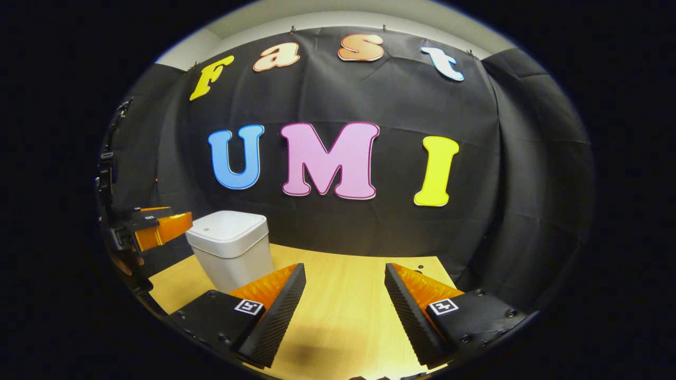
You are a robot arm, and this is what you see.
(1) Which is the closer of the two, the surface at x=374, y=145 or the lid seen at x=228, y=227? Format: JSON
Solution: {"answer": "lid seen at x=228, y=227"}
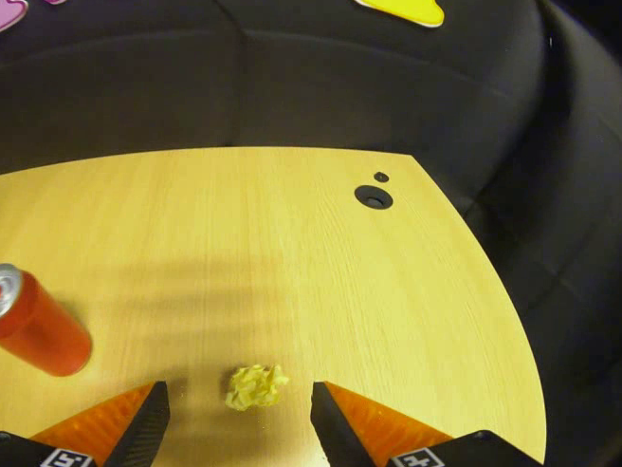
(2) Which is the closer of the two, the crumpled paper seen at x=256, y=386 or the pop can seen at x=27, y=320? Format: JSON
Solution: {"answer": "pop can"}
